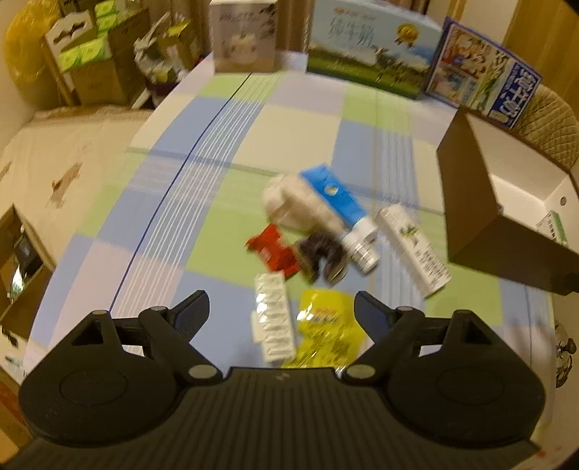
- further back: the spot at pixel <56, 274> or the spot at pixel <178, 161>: the spot at pixel <178, 161>
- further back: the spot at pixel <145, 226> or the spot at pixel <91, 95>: the spot at pixel <91, 95>
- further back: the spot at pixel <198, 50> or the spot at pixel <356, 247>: the spot at pixel <198, 50>
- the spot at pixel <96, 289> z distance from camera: 27.3 cm
